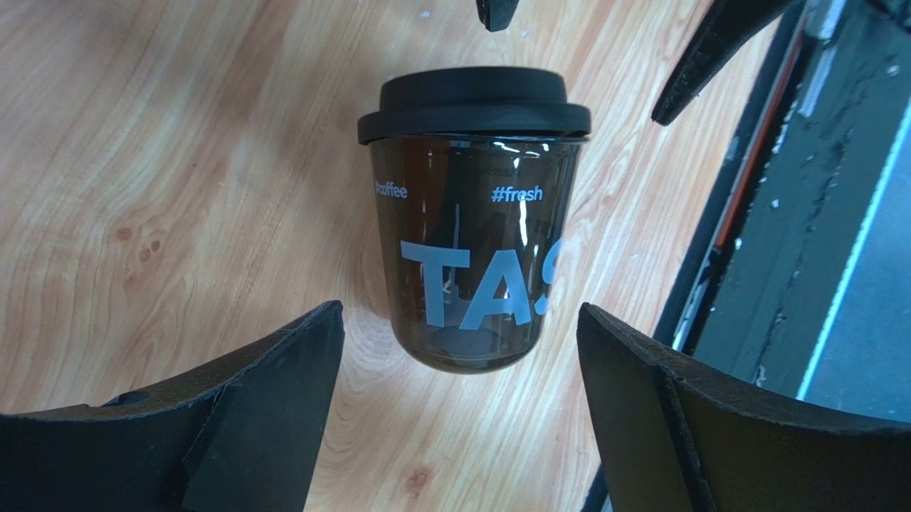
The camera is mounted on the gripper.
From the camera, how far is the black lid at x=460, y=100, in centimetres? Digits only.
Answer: 14.6
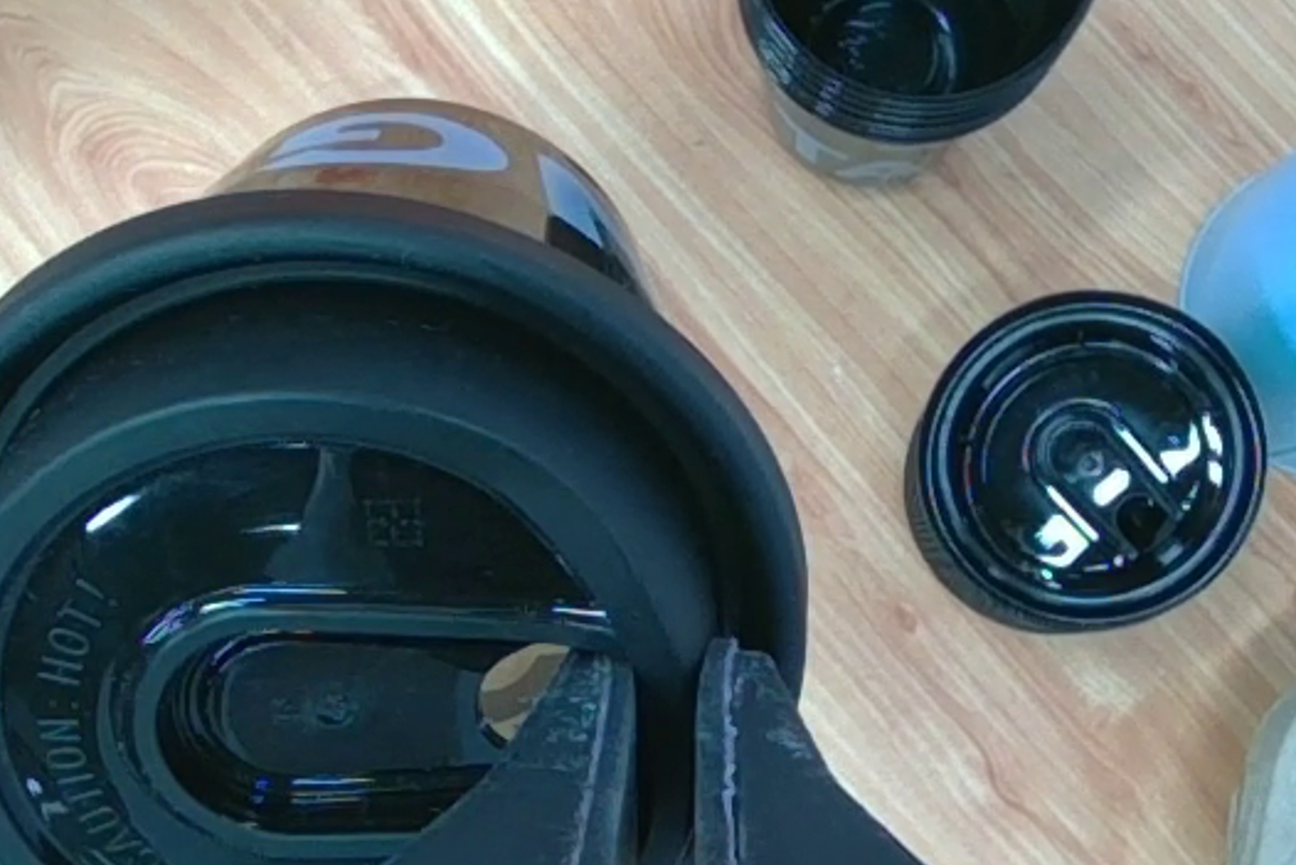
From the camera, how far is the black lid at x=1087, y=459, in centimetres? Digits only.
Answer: 42.9
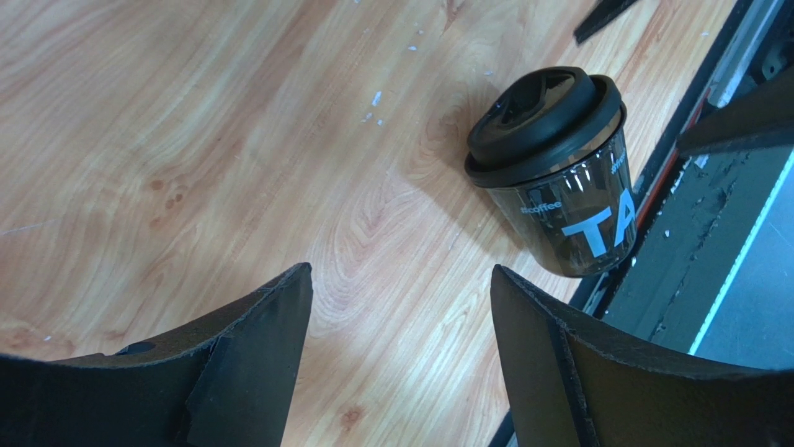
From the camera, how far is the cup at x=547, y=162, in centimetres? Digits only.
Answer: 19.8
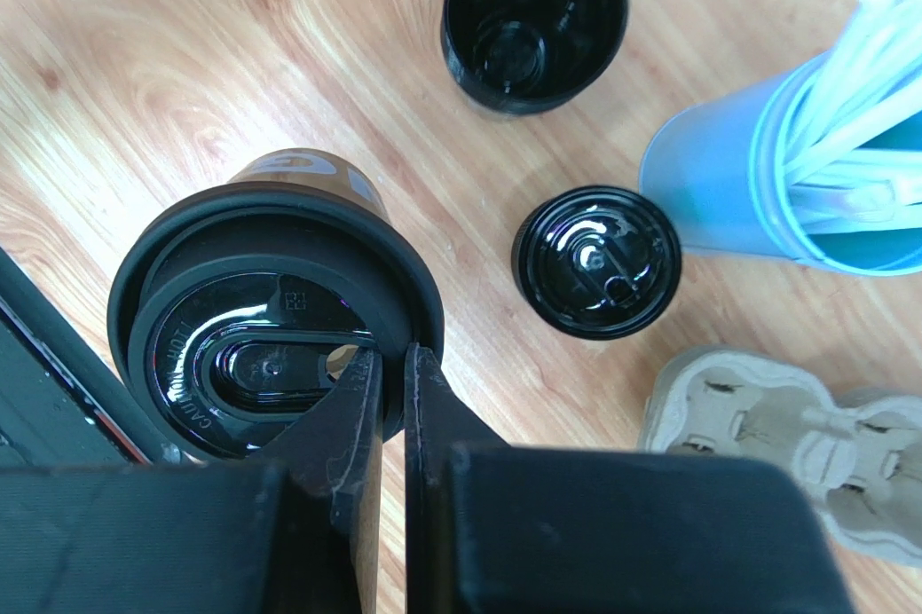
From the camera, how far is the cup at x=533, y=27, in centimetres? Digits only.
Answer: 35.4
